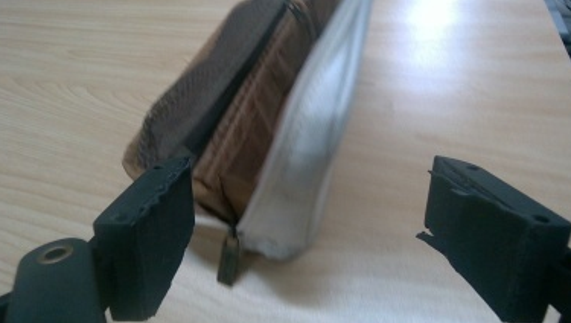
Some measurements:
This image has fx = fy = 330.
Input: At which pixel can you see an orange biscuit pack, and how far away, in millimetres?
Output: Can't see any orange biscuit pack
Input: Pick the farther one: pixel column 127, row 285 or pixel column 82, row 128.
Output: Pixel column 82, row 128
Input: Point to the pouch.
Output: column 264, row 118
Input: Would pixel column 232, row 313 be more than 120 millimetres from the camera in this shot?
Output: Yes
